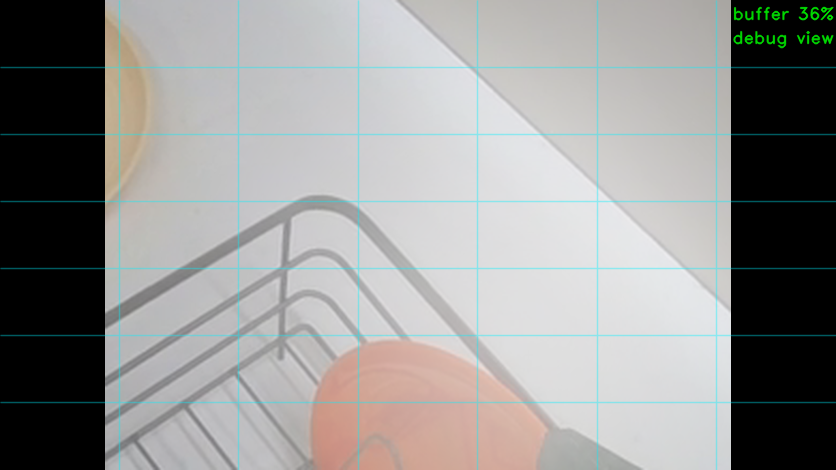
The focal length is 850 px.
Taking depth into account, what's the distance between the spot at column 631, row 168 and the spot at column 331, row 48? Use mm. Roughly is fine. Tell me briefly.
Roughly 204 millimeters.

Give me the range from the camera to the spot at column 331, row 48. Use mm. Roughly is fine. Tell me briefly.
Somewhere near 567 millimeters.

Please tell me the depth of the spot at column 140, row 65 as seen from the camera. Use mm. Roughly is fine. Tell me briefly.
Approximately 497 millimeters.

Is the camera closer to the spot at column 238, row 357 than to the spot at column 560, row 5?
Yep

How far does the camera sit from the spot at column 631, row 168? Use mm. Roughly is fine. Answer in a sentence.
Its depth is about 534 millimeters.

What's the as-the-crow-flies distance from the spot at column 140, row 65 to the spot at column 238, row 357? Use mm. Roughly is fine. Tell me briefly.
Around 185 millimeters, point to point.

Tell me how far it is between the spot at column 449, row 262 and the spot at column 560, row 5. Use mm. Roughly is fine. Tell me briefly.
Estimated: 158 millimeters.

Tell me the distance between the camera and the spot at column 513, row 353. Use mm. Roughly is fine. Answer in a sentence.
The depth is 486 millimeters.

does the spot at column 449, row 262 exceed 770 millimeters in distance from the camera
Nope

